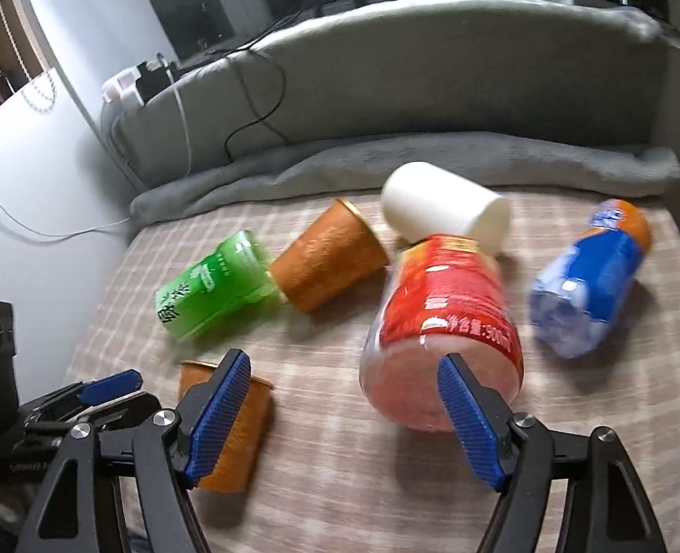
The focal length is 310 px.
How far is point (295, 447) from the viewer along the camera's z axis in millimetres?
203

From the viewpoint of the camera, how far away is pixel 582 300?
0.142 meters

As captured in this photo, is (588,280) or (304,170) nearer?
(588,280)

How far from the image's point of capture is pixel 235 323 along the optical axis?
298 mm

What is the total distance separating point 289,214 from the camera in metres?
0.381

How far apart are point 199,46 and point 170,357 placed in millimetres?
1028

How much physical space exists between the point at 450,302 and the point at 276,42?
0.334 metres

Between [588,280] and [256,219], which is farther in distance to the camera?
[256,219]

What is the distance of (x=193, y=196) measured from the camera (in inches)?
17.36

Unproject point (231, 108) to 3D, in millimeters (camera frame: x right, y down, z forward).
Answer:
(-143, -222, 353)

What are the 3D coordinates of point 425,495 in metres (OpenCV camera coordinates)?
(0.054, 0.139, 0.157)

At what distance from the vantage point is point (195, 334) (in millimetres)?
280

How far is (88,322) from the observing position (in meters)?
0.438

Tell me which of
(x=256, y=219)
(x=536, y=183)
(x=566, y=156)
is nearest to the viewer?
(x=566, y=156)

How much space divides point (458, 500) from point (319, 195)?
0.353m

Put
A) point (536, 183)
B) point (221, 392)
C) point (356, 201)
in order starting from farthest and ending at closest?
point (356, 201)
point (536, 183)
point (221, 392)

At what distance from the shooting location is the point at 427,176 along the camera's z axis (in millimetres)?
238

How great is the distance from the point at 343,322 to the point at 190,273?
0.151 metres

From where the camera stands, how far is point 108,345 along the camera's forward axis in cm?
33.7

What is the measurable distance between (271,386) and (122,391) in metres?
0.133

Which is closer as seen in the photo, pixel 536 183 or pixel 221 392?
pixel 221 392

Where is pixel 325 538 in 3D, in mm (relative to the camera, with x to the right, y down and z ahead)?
(-10, 175, 154)

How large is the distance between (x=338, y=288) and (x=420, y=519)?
0.608ft
